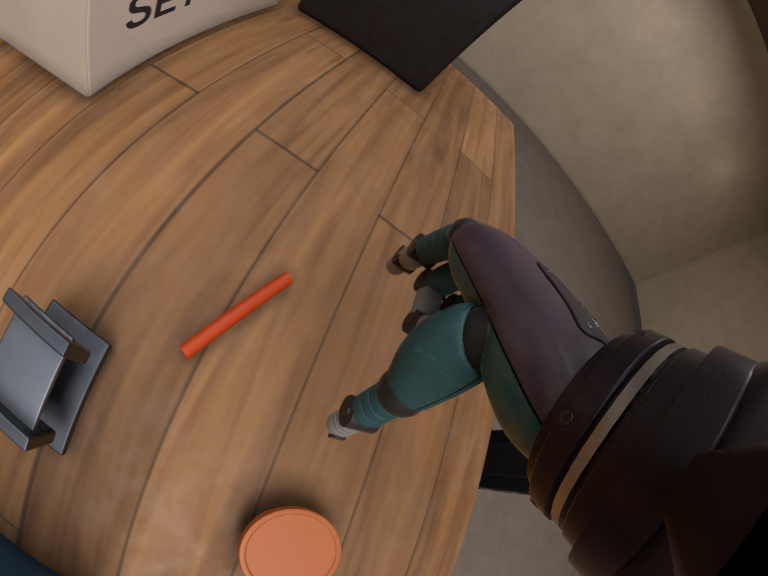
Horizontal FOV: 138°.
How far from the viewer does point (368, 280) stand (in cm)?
41.4

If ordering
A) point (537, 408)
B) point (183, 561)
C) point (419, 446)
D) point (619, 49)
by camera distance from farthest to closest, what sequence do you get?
point (619, 49) → point (419, 446) → point (183, 561) → point (537, 408)

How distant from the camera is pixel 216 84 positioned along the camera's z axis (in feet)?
1.20

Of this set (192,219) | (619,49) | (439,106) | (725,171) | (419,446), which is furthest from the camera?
(725,171)

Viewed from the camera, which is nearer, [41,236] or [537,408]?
[537,408]

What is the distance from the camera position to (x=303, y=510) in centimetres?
24.3

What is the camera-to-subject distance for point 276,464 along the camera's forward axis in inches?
10.89

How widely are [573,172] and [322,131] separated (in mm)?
5102

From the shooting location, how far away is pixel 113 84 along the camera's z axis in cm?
26.5

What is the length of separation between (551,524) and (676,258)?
5862 millimetres

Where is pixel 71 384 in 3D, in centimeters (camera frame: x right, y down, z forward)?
(-27.1, 8.4, 17.3)

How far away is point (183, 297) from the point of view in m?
0.28

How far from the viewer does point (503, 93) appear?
11.928 feet

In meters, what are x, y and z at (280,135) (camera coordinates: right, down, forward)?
(-0.148, -0.217, 0.404)

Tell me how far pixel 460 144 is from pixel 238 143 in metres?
0.52

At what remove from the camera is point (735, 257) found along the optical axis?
3.39 m

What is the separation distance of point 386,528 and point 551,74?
4737 mm

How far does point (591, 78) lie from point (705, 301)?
4.49 meters

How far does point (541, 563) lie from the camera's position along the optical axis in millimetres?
1521

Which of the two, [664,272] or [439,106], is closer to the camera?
[439,106]

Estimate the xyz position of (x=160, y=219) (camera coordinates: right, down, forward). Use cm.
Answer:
(-24.1, -7.4, 28.1)

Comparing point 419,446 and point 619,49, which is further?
point 619,49

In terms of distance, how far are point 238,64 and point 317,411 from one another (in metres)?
0.53
